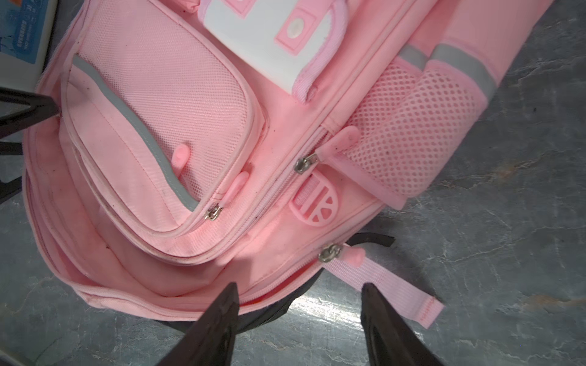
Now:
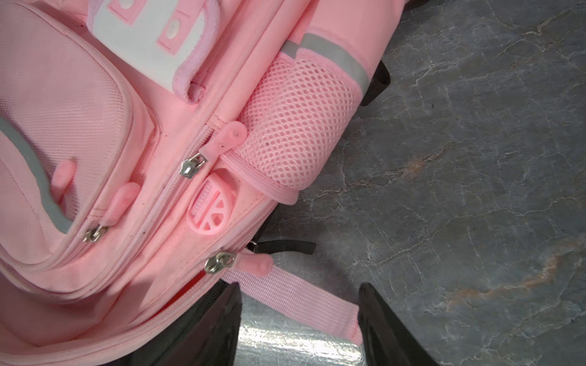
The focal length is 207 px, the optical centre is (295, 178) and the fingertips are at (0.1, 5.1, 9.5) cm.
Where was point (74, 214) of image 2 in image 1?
[197, 195]
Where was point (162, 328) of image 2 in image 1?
[276, 299]
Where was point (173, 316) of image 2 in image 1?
[286, 291]
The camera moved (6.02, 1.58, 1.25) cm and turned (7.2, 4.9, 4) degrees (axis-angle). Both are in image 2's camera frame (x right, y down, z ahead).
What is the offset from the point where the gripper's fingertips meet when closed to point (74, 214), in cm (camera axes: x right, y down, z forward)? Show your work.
Match in image 1: (197, 195)
Lens distortion: small
With the camera's turn undone = (197, 195) rotated by (-7.2, -4.9, -4) degrees = (174, 231)
Disparity in x = 174 - 74 = 100 px
Pixels from centre = 174 - 295 = -121 px
Depth = (focal length * move right - pixels from centre * move ahead) / disparity = (207 * 6.02 - (-121) * 1.25) / 100 = (1246.14 - (-151.25)) / 100 = 1397.39 / 100 = 14.0 cm
Right of the camera ~ -15.1 cm
Down from the camera ~ 2.3 cm
From the fingertips = (right, down, depth) - fingertips = (-15.1, 2.3, 14.0) - (0.1, 5.1, 9.5) = (-15.2, -2.8, 4.5) cm
Between the fingers? no
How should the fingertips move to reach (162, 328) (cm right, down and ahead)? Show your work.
Match in image 1: (276, 299)
Lens distortion: small
With the camera's turn undone = (276, 299) rotated by (-7.2, -4.9, -4) degrees = (266, 340)
Disparity in x = 266 - 162 = 104 px
Pixels from centre = 266 - 295 = -29 px
Depth = (focal length * move right - pixels from centre * move ahead) / disparity = (207 * 6.02 - (-29) * 1.25) / 104 = (1246.14 - (-36.25)) / 104 = 1282.39 / 104 = 12.3 cm
Right of the camera ~ -7.9 cm
Down from the camera ~ 8.3 cm
From the fingertips = (right, down, depth) - fingertips = (-7.9, 8.3, 12.3) - (0.1, 5.1, 9.5) = (-8.0, 3.2, 2.8) cm
Between the fingers? no
